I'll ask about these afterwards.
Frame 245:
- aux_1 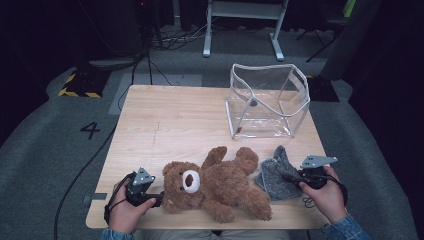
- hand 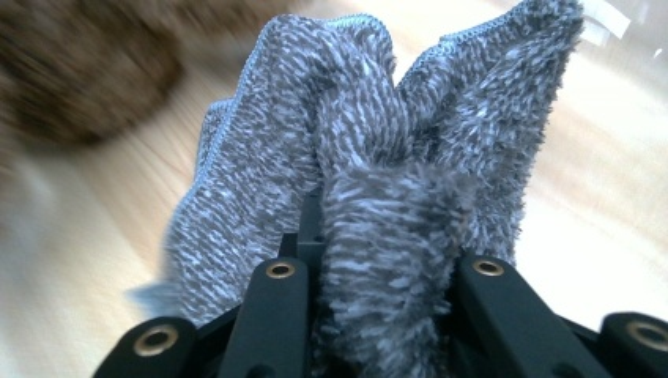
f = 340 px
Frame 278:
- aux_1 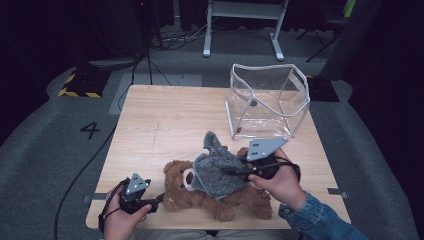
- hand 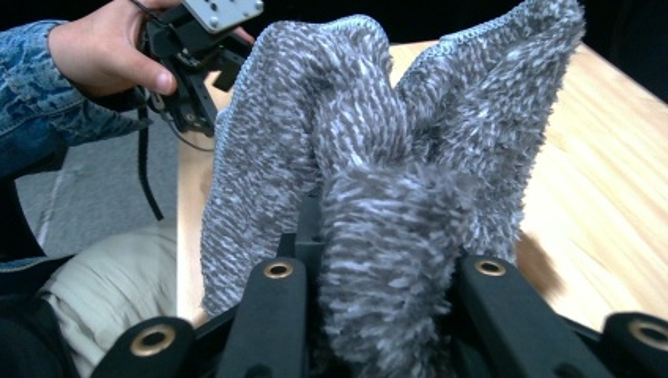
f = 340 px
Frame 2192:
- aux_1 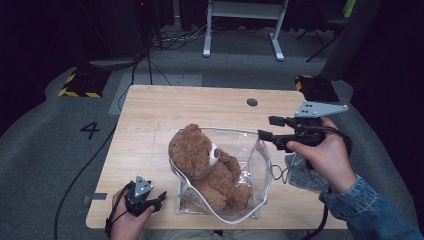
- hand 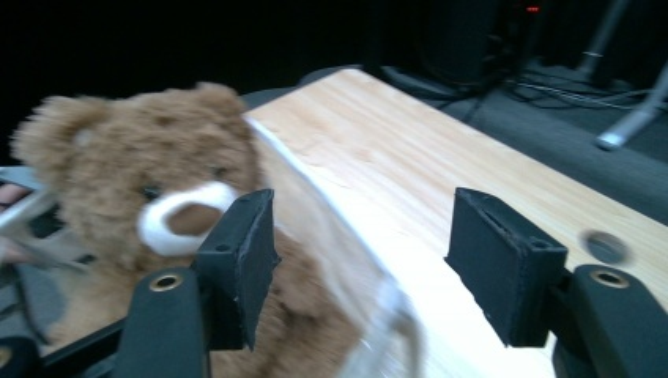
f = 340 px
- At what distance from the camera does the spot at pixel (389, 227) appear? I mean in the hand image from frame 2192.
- 43.7 cm.
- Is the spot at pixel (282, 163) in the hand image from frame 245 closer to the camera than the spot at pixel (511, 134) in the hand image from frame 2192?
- Yes.
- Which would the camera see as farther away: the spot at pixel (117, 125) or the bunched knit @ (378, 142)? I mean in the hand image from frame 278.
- The spot at pixel (117, 125).
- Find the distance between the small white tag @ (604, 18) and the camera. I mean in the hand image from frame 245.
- 21.9 cm.
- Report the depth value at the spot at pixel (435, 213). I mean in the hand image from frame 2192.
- 45.0 cm.
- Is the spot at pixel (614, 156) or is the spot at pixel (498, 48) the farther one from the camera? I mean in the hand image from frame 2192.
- The spot at pixel (498, 48).
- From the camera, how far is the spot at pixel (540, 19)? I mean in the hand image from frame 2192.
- 168.6 cm.
